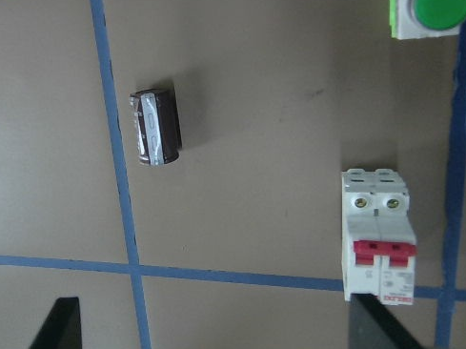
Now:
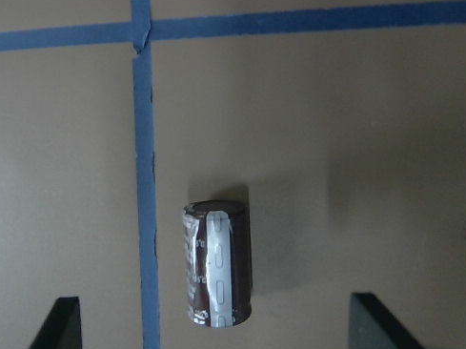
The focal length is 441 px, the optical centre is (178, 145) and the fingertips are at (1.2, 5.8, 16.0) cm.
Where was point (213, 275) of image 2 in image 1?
[149, 133]
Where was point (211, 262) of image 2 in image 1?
[147, 125]
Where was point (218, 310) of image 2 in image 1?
[154, 154]
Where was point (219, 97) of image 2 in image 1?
[149, 19]
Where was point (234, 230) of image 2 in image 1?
[160, 104]
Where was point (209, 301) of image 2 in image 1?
[148, 150]
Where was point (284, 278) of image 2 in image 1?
[200, 136]
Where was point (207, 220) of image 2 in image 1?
[141, 99]
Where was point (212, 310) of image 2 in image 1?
[150, 154]
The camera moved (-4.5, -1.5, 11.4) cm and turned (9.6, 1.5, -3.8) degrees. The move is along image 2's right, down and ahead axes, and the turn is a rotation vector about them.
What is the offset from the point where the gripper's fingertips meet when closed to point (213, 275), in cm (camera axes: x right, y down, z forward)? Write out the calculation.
Same point in image 1: (149, 133)
Lens distortion: small
With the camera's turn undone = (149, 133) rotated by (-9.6, -1.5, 3.8) degrees = (135, 205)
Parallax in x = 135 - 213 = -78 px
Pixels from centre = 135 - 178 = -43 px
Depth = (focal length · move right - pixels from centre · move ahead) / parallax = (441 · (-4.5) - (-43) · 11.4) / (-78) = (-1984.5 - (-490.2)) / (-78) = -1494.3 / (-78) = 19.2 cm
Right of the camera = (x - centre x) · depth / focal length = (213 - 178) · 19.2 / 441 = 1.5 cm
Down from the camera = (y - centre y) · depth / focal length = (275 - 145) · 19.2 / 441 = 5.7 cm
Offset = (right, down, depth) - fingertips = (1.5, 5.7, 19.2) - (1.2, 5.8, 16.0) = (0.3, -0.1, 3.2) cm
Between the fingers? no
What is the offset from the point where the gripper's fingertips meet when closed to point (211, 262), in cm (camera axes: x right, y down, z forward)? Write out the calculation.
Same point in image 1: (147, 125)
Lens distortion: small
With the camera's turn undone = (147, 125) rotated by (-9.6, -1.5, 3.8) degrees = (134, 197)
Parallax in x = 134 - 211 = -77 px
Pixels from centre = 134 - 178 = -44 px
Depth = (focal length · move right - pixels from centre · move ahead) / parallax = (441 · (-4.5) - (-44) · 11.4) / (-77) = (-1984.5 - (-501.6)) / (-77) = -1482.9 / (-77) = 19.3 cm
Right of the camera = (x - centre x) · depth / focal length = (211 - 178) · 19.3 / 441 = 1.4 cm
Down from the camera = (y - centre y) · depth / focal length = (262 - 145) · 19.3 / 441 = 5.1 cm
Offset = (right, down, depth) - fingertips = (1.4, 5.1, 19.3) - (1.2, 5.8, 16.0) = (0.2, -0.7, 3.3) cm
Between the fingers? no
